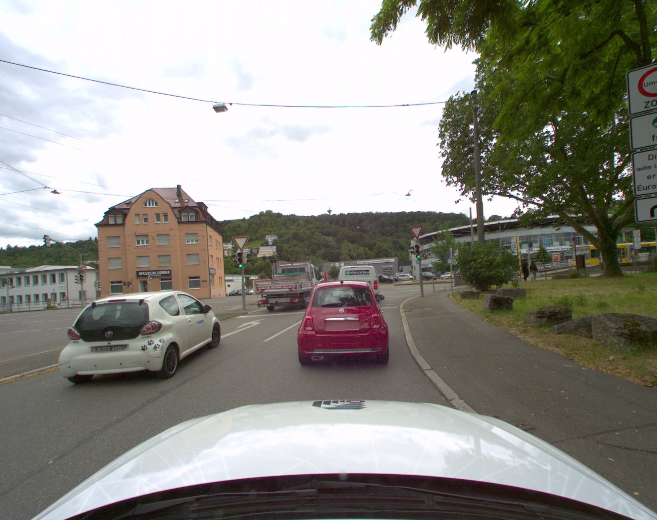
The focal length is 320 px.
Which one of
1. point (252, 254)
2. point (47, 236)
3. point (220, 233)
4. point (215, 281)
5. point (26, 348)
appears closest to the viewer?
point (26, 348)

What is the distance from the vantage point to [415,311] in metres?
11.6

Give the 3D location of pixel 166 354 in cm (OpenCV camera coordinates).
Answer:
(-264, 152, 520)

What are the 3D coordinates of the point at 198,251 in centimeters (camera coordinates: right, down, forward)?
(-1994, -122, 4996)

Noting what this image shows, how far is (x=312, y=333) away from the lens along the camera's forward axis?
17.3 feet

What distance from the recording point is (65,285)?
55.8 metres

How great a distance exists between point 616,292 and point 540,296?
2549 mm

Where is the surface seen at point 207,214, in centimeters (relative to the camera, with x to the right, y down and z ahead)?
(-1953, -712, 5270)

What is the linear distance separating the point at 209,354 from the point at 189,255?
46.8 m

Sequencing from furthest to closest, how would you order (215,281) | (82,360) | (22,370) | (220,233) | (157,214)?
1. (220,233)
2. (215,281)
3. (157,214)
4. (22,370)
5. (82,360)

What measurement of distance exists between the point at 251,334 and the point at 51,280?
6663 cm

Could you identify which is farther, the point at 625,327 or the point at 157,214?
the point at 157,214

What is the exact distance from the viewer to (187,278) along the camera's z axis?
4942 cm

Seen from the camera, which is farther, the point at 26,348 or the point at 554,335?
the point at 26,348

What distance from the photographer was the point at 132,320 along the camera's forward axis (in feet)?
16.1

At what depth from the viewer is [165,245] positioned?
161ft

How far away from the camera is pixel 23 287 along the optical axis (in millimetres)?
58338

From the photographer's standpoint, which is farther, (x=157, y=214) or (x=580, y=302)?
(x=157, y=214)

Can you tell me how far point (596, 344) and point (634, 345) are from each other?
2.27 ft

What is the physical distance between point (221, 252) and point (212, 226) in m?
8.90

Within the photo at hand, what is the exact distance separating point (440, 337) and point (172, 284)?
49274 millimetres

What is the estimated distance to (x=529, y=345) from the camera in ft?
19.2

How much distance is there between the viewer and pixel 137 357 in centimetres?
479
